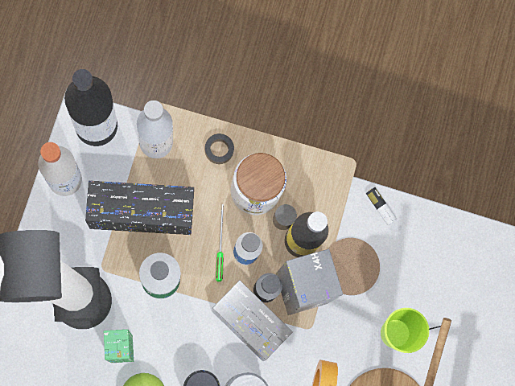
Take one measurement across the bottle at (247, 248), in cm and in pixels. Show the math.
Physical span ≈ 4.4 cm
Edge pixels: (235, 242), (259, 254)
Span in pixels = √((259 - 235)² + (254 - 242)²) = 27 px
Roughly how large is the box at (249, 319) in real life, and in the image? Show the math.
Physical span ≈ 12.3 cm
Edge pixels: (225, 295), (277, 346)
Span in pixels = √((277 - 225)² + (346 - 295)²) = 73 px
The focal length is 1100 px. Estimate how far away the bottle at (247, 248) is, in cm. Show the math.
Depth = focal length × physical span / span in pixels = 1100 × 4.4 / 27 = 179.3 cm
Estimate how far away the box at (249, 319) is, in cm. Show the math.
Depth = focal length × physical span / span in pixels = 1100 × 12.3 / 73 = 185.3 cm
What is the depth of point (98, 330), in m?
1.90
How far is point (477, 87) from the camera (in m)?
2.73
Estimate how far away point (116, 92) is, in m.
2.66
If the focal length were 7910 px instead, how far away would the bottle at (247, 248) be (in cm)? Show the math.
Depth = focal length × physical span / span in pixels = 7910 × 4.4 / 27 = 1289.0 cm
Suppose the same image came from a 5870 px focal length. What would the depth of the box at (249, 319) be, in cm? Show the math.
Depth = focal length × physical span / span in pixels = 5870 × 12.3 / 73 = 989.1 cm
